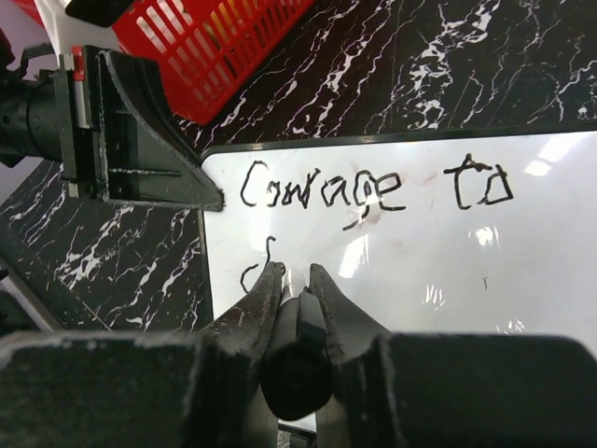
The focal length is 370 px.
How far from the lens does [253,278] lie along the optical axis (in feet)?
0.841

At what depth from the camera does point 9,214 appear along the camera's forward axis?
21.67 inches

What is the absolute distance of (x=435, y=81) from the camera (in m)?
0.406

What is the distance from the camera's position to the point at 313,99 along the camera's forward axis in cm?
45.4

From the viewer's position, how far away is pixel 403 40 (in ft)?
1.481

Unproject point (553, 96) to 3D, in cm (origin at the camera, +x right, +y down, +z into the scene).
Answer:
(24.4, -12.8, 35.1)

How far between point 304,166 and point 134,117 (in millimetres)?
116

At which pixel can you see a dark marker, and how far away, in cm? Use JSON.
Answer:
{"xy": [297, 350], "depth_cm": 7.3}

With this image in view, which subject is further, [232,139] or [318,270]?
[232,139]

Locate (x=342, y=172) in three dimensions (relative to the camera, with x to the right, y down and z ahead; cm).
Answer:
(2.5, -3.4, 22.4)

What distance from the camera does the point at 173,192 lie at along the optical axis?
255 millimetres

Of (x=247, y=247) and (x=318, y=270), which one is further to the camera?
(x=247, y=247)

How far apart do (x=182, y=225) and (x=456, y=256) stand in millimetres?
320

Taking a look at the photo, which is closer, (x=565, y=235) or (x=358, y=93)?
(x=565, y=235)

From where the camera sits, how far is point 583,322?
18.1cm

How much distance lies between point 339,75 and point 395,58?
0.233 feet

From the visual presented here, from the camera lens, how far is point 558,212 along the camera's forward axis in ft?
0.602

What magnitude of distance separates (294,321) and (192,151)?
202 millimetres
